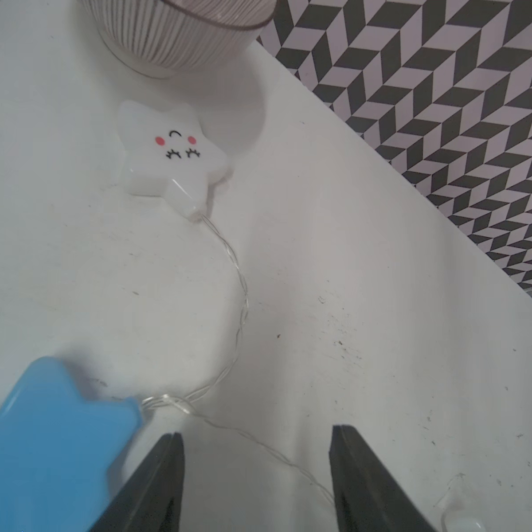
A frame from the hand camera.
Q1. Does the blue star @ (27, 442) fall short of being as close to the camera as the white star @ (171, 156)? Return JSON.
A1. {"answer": "no"}

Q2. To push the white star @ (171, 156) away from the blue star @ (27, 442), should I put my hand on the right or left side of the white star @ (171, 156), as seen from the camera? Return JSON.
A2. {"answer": "left"}

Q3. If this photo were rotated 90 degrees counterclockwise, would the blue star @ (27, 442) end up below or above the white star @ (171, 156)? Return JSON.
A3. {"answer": "below"}

